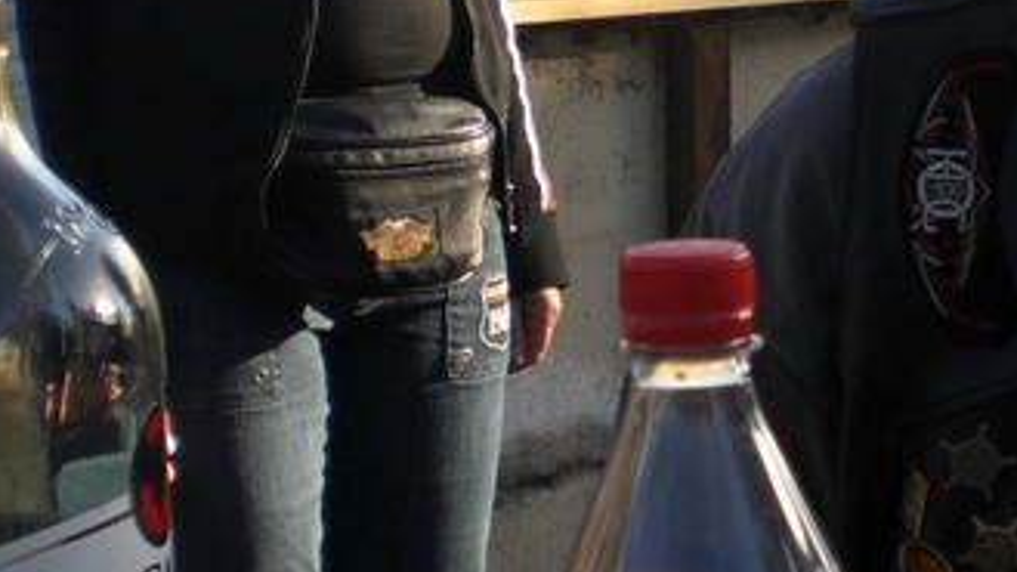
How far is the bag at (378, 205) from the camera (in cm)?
209.0
